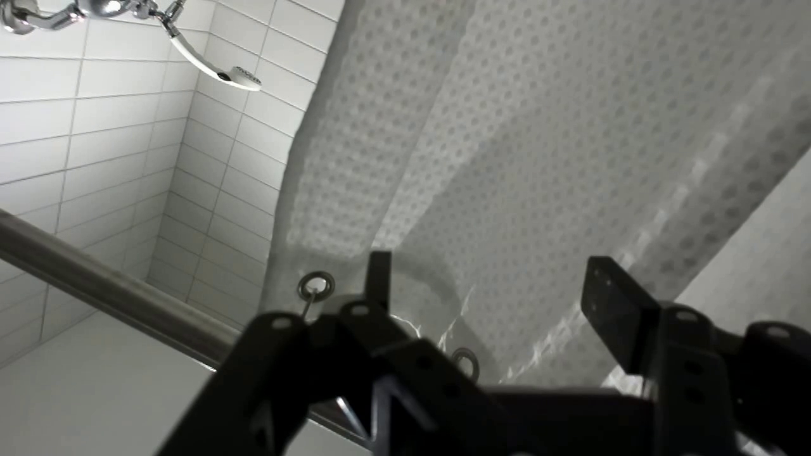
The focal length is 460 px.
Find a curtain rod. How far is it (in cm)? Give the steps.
Pixel: (114, 278)
Edges: (100, 309), (120, 272)
Span in pixels = √((120 − 100)² + (309 − 272)²) = 42 px
Actual span ≈ 2.4 cm
Distance from the camera = focal length × actual span ÷ span in pixels = 460 × 2.4 ÷ 42 = 26.3 cm
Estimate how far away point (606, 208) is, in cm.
20.5
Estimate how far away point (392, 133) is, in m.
0.215
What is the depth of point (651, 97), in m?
0.195
